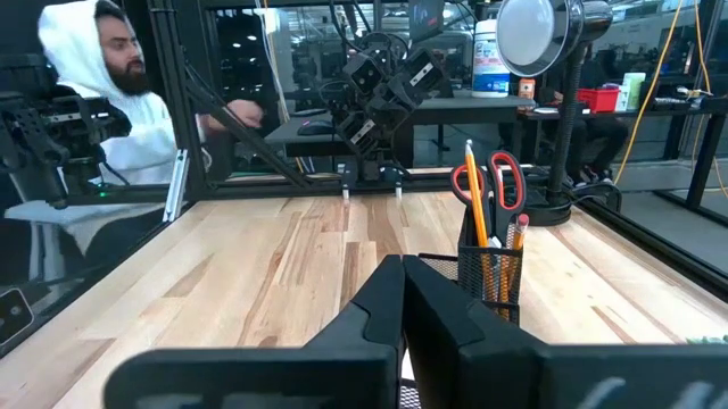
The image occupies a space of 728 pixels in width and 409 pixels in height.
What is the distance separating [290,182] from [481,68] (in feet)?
2.22

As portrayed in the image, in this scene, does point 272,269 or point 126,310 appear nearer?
point 126,310

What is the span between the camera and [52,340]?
35.5cm

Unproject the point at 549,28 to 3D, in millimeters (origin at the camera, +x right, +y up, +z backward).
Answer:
(227, 224, -464)

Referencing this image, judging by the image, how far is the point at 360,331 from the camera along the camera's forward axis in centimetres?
6.2

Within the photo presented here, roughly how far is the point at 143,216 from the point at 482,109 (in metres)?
0.85

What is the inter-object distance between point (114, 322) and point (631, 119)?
276.7cm

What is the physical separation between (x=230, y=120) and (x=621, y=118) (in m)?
2.44

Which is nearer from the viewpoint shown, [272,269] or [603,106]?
[272,269]

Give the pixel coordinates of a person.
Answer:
(114,102)

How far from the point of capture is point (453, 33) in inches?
43.51

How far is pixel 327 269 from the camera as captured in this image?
1.538 ft

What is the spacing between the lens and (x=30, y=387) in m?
0.30

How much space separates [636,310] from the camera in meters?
0.37

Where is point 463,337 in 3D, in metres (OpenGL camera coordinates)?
(0.015, -0.022, -0.060)

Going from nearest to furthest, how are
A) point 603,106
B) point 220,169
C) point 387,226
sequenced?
point 387,226 → point 220,169 → point 603,106

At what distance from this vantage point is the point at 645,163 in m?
3.34

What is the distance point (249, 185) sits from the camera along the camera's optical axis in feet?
2.51
